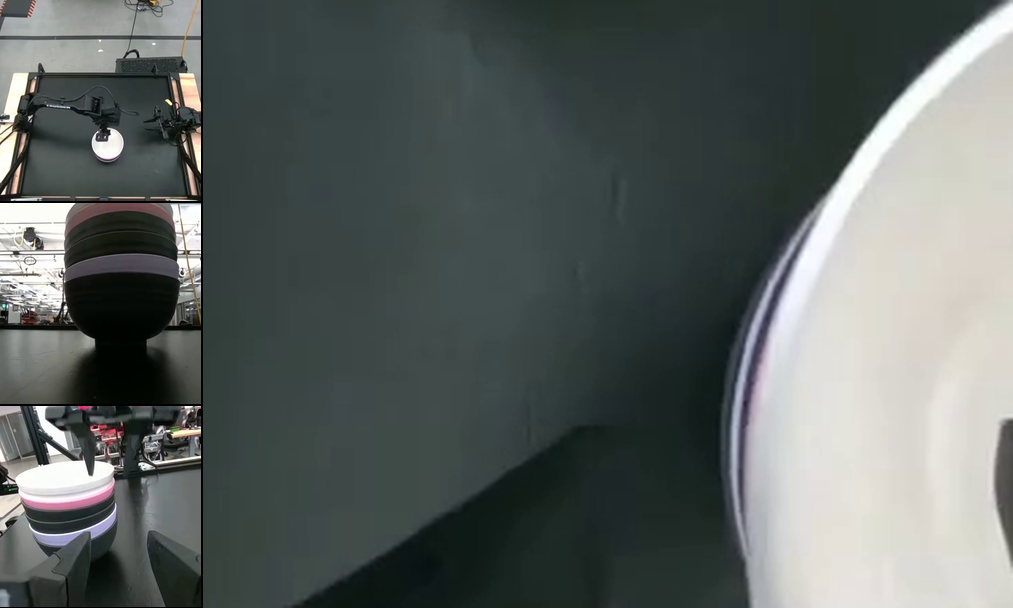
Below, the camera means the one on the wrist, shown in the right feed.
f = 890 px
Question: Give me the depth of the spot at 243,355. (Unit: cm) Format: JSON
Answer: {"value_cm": 26.9}

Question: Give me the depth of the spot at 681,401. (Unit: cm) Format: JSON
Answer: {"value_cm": 26.3}

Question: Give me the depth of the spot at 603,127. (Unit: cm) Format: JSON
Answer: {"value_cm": 26.9}

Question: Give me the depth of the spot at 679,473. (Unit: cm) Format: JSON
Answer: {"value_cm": 26.1}

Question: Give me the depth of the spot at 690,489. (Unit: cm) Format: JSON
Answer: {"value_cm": 26.1}

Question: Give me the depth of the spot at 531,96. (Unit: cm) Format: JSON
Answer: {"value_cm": 27.1}

